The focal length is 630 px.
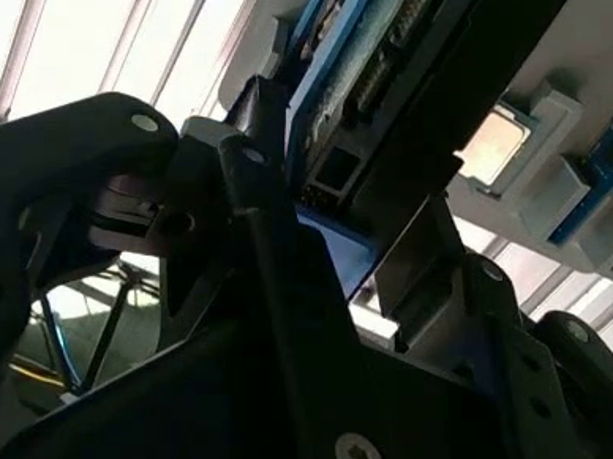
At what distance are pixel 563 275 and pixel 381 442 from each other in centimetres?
28.7

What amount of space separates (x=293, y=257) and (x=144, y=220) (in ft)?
0.098

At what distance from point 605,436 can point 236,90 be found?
19.6 cm

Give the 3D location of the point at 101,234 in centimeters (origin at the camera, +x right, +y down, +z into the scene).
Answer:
(-3.3, 0.1, 10.0)

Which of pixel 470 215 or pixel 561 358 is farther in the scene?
pixel 470 215

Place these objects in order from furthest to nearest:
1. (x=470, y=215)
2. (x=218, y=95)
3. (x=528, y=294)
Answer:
(x=528, y=294) > (x=470, y=215) > (x=218, y=95)

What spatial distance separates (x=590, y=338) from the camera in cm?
11.8

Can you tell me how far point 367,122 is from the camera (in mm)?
111

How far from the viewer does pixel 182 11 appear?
25.1cm

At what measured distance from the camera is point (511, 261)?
0.322 meters

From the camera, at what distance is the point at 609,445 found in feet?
0.335

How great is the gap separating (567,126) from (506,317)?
0.572 feet

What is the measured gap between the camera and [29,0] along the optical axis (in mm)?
249

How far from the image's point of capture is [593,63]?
0.825 ft

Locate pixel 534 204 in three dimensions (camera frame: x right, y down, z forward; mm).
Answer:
(102, -12, 283)

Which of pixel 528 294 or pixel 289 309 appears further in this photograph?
pixel 528 294

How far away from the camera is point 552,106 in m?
0.254

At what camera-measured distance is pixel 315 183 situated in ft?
0.378

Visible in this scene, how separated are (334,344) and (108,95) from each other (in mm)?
58

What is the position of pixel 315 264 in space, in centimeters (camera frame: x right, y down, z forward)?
(0.1, 0.5, 9.1)

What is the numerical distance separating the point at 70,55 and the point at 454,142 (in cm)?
20.7

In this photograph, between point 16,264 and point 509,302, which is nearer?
point 16,264

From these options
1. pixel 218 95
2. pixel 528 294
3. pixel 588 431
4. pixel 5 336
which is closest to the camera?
pixel 5 336
